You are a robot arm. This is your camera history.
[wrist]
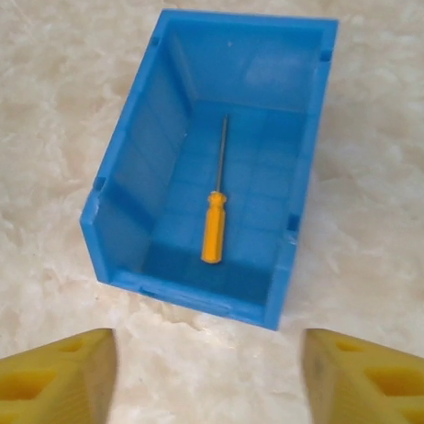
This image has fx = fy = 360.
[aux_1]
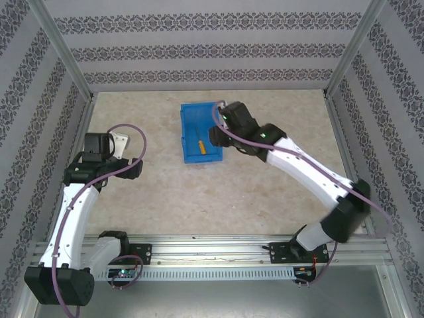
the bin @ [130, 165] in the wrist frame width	152 millimeters.
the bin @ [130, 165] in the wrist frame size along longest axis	245 millimeters.
